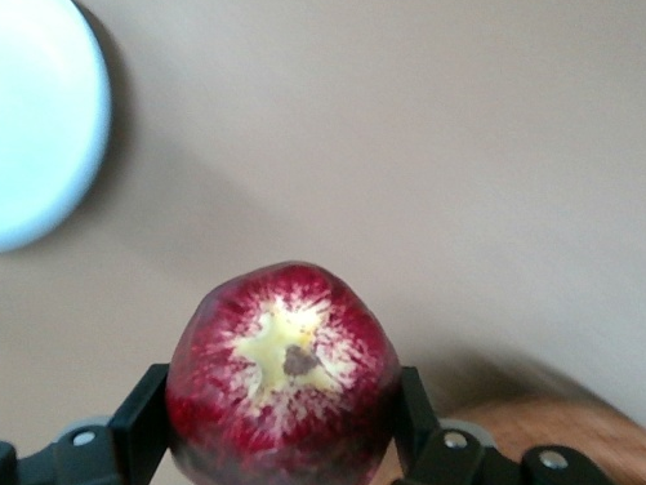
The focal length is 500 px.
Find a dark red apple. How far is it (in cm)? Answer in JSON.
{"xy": [283, 378], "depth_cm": 11.5}
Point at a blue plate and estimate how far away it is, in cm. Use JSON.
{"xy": [5, 90], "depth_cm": 34.7}
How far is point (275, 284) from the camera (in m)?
0.129
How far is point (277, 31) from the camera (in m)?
0.335
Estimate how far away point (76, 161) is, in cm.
33.6
